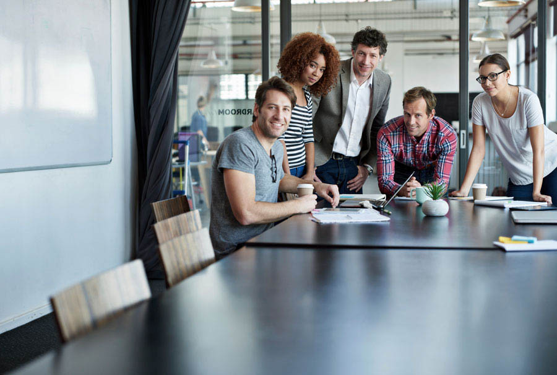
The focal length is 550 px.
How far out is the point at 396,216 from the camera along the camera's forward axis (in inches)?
94.1

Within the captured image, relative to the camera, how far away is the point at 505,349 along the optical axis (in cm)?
87

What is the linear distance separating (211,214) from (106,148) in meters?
1.90

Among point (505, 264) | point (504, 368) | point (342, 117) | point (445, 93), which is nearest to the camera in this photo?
point (504, 368)

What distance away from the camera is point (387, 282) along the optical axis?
50.4 inches

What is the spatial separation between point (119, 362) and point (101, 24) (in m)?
3.63

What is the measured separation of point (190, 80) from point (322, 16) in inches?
164

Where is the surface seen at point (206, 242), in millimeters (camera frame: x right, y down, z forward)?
(-210, 159, 1614)

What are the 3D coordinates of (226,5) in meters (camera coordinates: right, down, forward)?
(-0.47, -1.64, 5.01)

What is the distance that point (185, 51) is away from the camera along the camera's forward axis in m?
4.98

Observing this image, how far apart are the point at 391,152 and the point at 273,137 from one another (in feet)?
3.49

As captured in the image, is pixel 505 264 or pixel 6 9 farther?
pixel 6 9

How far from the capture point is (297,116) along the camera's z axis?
3236 mm

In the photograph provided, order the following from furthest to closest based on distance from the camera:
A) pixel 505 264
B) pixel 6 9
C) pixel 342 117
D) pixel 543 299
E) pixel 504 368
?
pixel 342 117, pixel 6 9, pixel 505 264, pixel 543 299, pixel 504 368

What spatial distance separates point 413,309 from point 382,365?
279 mm

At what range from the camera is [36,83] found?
10.6ft

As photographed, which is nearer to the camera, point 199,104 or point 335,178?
point 335,178

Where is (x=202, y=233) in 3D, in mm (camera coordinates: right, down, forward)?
(-219, 134, 1600)

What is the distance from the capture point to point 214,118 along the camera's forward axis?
16.4 feet

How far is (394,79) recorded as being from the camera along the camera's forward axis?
1409cm

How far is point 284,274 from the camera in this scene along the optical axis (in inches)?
53.6

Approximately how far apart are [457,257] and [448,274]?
21 centimetres
